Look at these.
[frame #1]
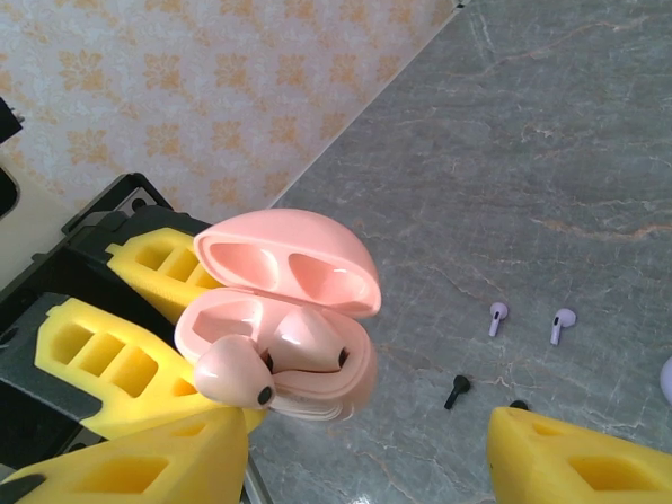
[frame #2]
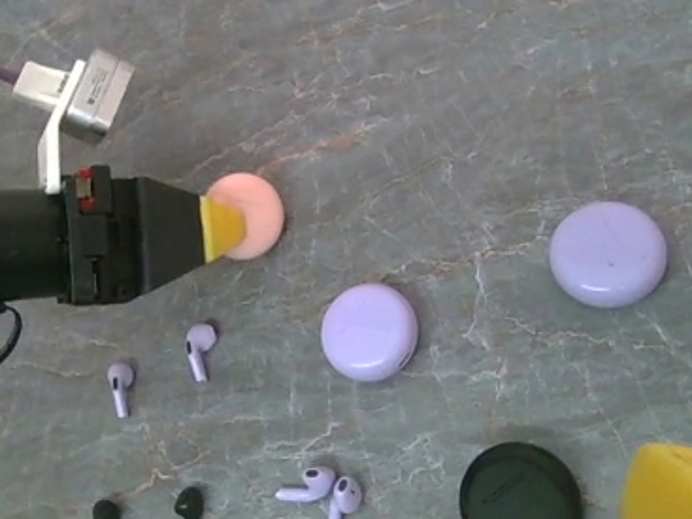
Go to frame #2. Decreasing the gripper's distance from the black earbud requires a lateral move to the left.
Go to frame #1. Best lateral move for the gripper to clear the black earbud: left.
